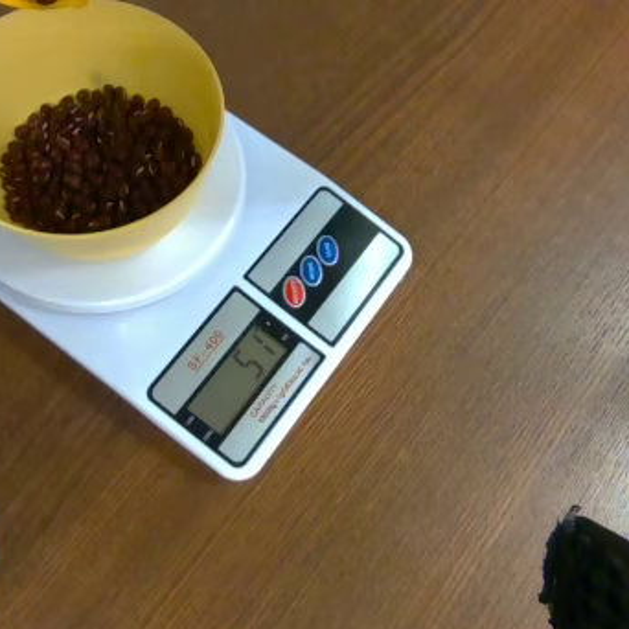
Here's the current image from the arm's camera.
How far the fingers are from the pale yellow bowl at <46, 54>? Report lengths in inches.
10.5 inches.
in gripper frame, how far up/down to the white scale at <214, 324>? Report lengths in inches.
2.0 inches down.
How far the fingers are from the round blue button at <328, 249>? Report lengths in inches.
8.8 inches.
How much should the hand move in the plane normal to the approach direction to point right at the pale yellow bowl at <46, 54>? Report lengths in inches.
4.2 inches left, 2.6 inches up.
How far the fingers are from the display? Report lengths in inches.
7.4 inches.
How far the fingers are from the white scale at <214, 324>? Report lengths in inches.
7.7 inches.
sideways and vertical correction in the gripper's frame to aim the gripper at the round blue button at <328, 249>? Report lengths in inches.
1.0 inches right, 0.9 inches down.
